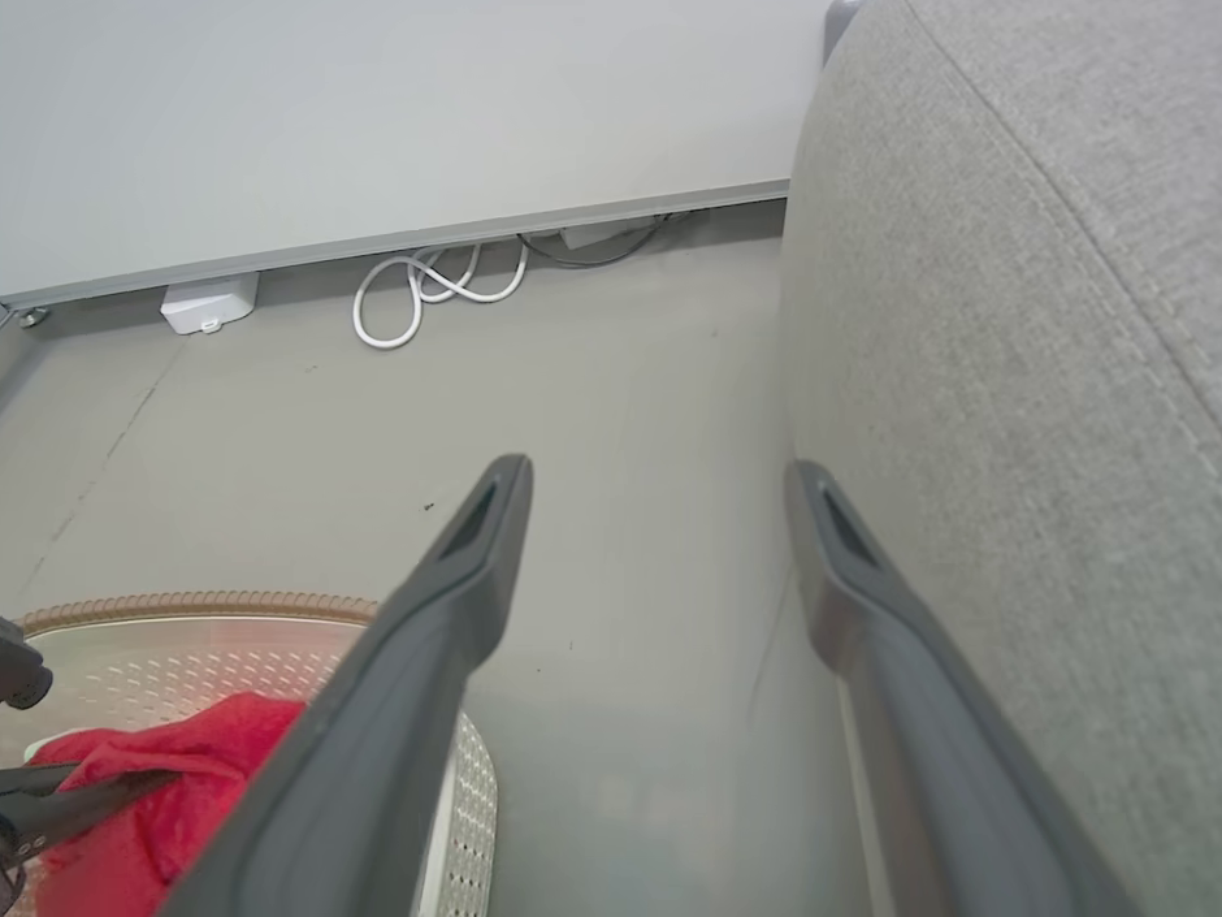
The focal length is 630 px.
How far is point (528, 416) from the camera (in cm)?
57.4
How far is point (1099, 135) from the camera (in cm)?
15.0
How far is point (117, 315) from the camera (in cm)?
75.1
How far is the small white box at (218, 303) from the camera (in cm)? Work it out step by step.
Actual size ≈ 9.9 cm
Endpoints: (162, 313), (255, 298)
Size in pixels = sqrt((255 - 162)^2 + (313 - 298)^2) = 94 px
Distance = focal length * actual size / size in pixels = 630 * 9.9 / 94 = 66.4 cm
